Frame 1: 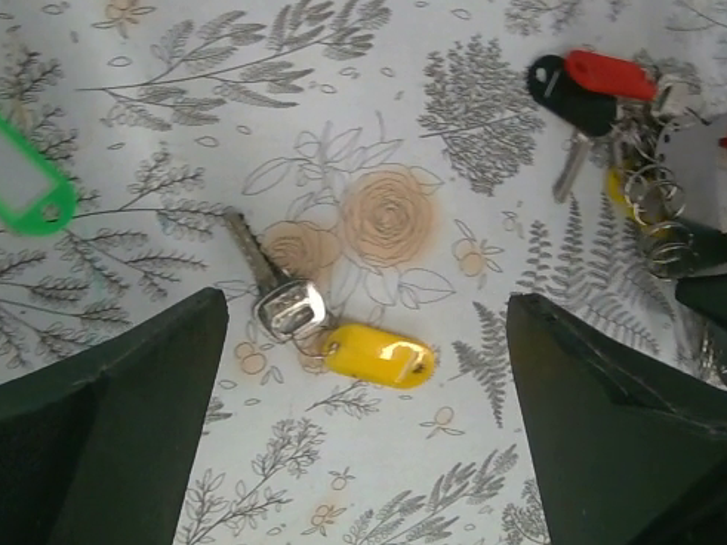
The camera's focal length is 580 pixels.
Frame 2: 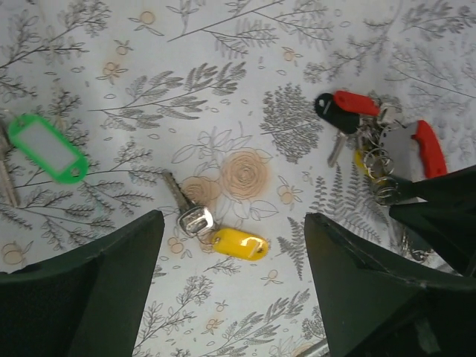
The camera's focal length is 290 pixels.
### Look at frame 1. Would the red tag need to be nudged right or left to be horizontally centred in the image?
left

